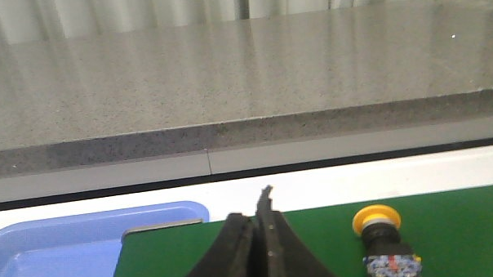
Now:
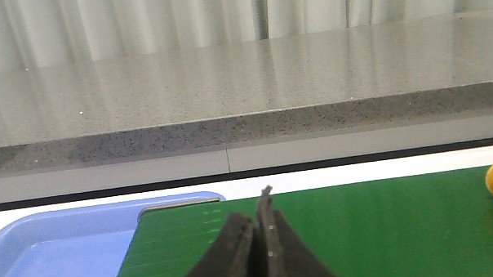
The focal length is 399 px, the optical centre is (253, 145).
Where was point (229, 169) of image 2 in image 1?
[211, 171]
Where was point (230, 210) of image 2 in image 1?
[212, 235]
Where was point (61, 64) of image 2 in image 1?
[33, 43]
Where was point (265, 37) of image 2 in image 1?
[246, 17]
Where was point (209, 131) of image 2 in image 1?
[190, 137]
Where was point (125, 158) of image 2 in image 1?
[105, 163]
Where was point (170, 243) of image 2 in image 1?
[155, 273]
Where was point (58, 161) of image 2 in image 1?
[36, 166]
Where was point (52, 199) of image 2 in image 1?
[32, 201]
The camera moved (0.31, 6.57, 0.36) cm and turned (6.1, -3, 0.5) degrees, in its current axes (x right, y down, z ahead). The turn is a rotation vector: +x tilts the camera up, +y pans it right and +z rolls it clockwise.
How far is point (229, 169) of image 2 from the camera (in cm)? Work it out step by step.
Match in image 1: (211, 171)
Lens distortion: small
Without the rotation = (211, 171) rotated by (-6.1, 3, -0.5) degrees = (232, 214)
Parallax in y = 214 - 169 = 45 px
Pixels from centre = 214 - 145 = 69 px
Depth = (focal length · move down - pixels from centre · move ahead) / parallax = (399 · 6.57 - 69 · 0.36) / 45 = (2621.43 - 24.84) / 45 = 2596.59 / 45 = 57.7 cm
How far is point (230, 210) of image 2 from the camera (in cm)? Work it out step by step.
Match in image 1: (212, 235)
Lens distortion: small
Without the rotation = (212, 235) rotated by (-6.1, 3, -0.5) degrees = (233, 281)
Parallax in y = 281 - 210 = 71 px
Pixels from centre = 281 - 145 = 136 px
Depth = (focal length · move down - pixels from centre · move ahead) / parallax = (399 · 6.57 - 136 · 0.36) / 71 = (2621.43 - 48.96) / 71 = 2572.47 / 71 = 36.2 cm
